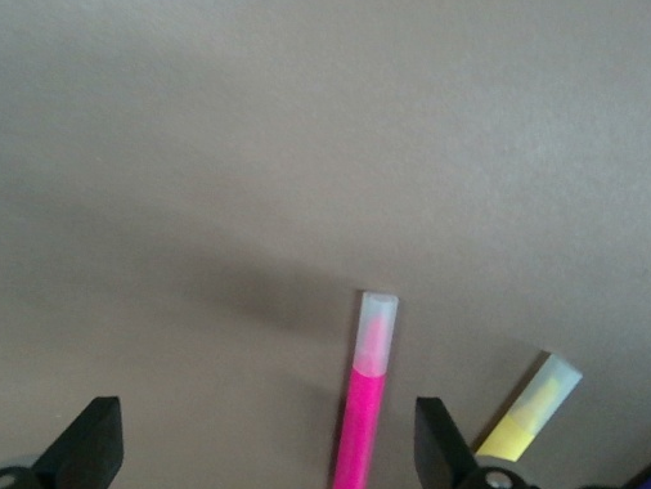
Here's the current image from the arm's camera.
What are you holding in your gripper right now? Nothing appears to be held; the black fingers are spread apart.
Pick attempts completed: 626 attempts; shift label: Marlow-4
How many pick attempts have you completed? 626 attempts
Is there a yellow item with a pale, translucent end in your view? Yes, a yellow item with a pale, translucent end is in view at the lower right.
How deep is the marker at column 359, row 443 relative to the fingertips, in the gripper's pointing direction, in cm? Return JSON. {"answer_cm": 6.7}
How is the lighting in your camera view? The lighting is rather dim, with soft shadows across the grey-brown surface.
Where's the marker at column 359, row 443 relative to the claw, left or right? Return JSON. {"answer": "right"}
